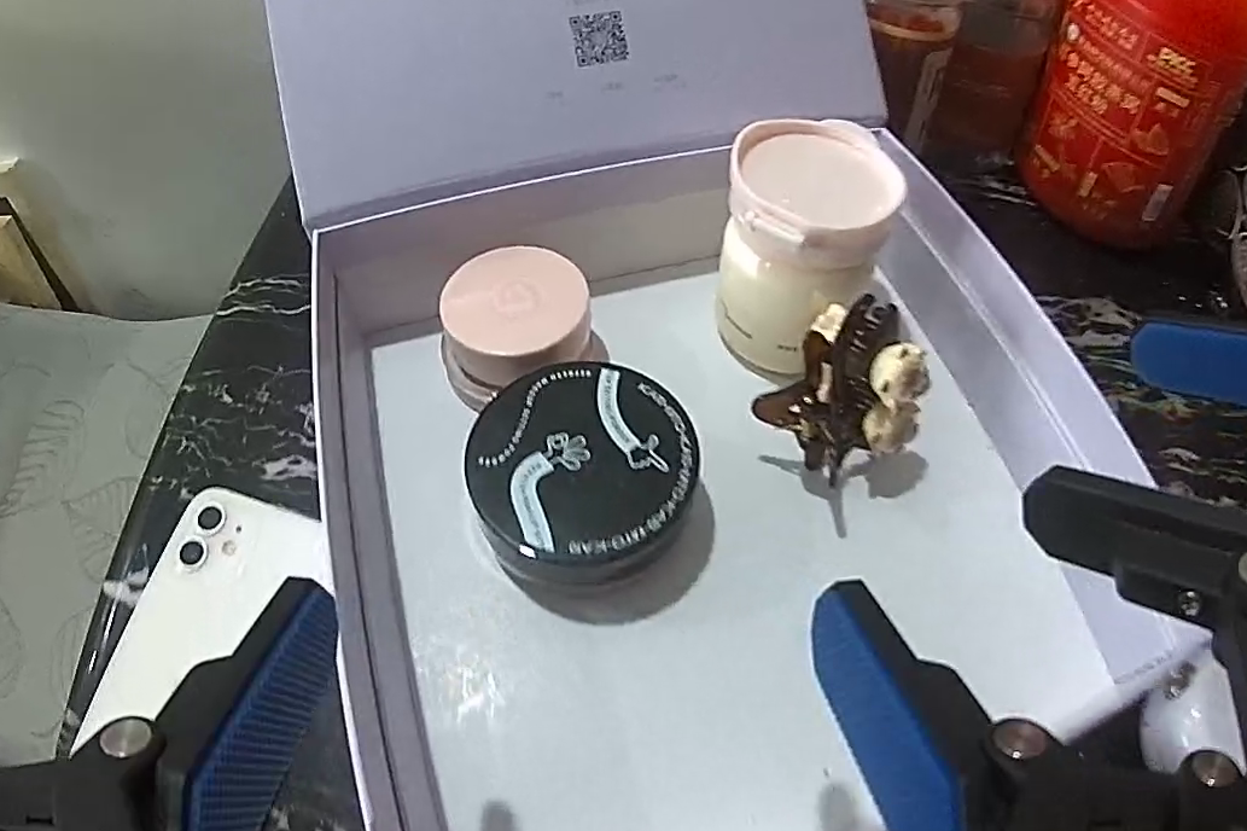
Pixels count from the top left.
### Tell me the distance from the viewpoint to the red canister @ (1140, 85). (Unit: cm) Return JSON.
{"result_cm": 23.8}

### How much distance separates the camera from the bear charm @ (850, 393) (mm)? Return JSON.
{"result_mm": 210}

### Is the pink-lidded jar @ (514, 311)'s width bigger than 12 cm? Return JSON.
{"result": false}

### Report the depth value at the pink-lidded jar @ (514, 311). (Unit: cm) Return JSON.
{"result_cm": 24.3}

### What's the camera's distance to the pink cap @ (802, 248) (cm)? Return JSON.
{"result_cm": 21.3}

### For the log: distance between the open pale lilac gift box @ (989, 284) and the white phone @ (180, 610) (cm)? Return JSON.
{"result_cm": 29.6}

